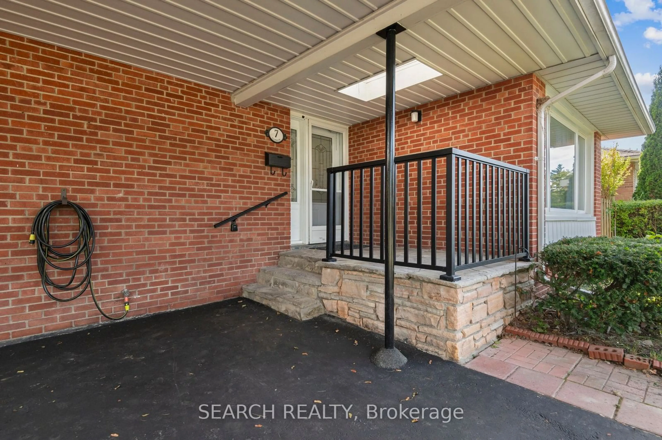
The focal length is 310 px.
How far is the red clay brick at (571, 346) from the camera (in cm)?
240.8
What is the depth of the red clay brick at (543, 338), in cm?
254.3
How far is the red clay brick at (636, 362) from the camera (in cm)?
209.8
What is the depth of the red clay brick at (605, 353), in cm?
223.4
